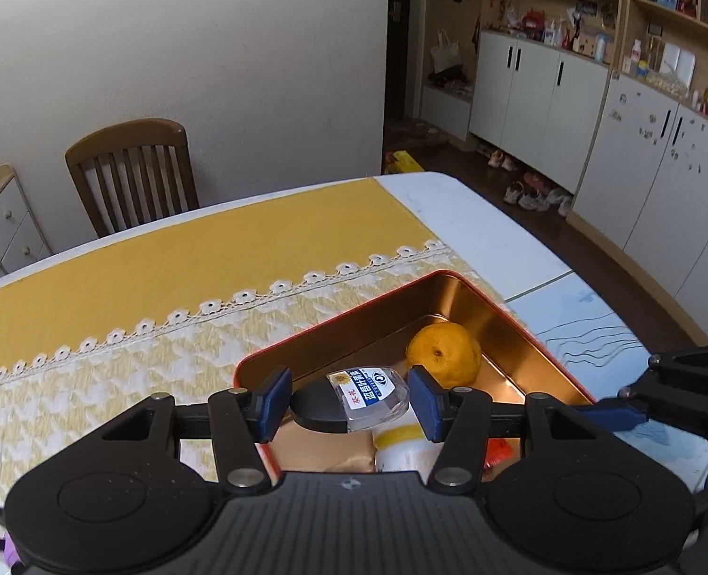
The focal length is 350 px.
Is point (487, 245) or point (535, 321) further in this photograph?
point (487, 245)

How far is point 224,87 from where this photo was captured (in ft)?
2.934

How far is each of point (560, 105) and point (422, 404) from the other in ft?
7.058

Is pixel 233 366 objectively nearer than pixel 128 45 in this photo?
Yes

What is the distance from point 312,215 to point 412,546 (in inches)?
16.33

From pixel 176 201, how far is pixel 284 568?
104.2 cm

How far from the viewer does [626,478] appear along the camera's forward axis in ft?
0.156

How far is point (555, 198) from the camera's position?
1.885 metres

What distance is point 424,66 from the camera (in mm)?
2514

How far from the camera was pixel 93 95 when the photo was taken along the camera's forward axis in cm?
70.1

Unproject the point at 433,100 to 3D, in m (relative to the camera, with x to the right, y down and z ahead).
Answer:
(0.659, -1.556, 2.595)

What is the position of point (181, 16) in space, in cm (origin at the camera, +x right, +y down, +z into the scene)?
(-48.0, -76.3, 68.4)

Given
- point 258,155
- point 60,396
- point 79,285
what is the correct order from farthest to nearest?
point 258,155 > point 79,285 > point 60,396

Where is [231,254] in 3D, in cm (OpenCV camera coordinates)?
(-13.6, -3.6, 37.7)

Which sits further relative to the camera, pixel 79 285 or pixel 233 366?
pixel 79 285

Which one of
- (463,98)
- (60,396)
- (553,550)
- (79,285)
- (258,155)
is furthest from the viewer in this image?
(463,98)

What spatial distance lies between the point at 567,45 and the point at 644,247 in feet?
4.422

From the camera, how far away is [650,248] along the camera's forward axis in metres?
1.343

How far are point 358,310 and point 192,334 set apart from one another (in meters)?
0.162

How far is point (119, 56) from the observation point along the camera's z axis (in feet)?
2.191

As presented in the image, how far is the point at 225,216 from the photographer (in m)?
0.434

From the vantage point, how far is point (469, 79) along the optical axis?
239.3 centimetres

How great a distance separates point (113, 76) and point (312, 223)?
0.871 m
